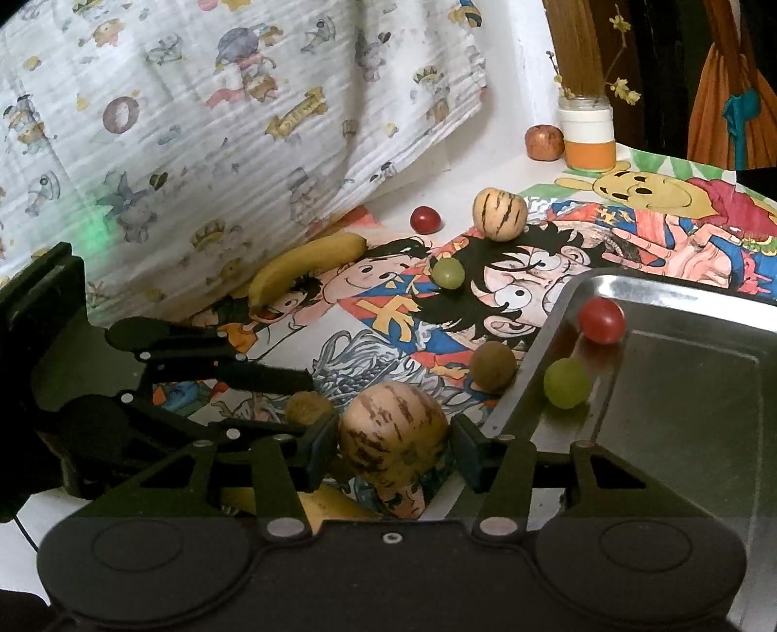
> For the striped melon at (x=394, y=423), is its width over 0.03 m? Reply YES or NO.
YES
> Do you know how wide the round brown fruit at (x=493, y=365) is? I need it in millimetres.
around 26 mm
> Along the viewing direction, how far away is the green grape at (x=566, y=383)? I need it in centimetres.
around 16.9 cm
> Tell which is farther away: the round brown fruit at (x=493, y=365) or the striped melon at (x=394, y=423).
the round brown fruit
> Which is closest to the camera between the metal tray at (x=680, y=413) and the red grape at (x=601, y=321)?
the metal tray
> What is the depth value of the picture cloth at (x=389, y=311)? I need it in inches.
around 10.9 in
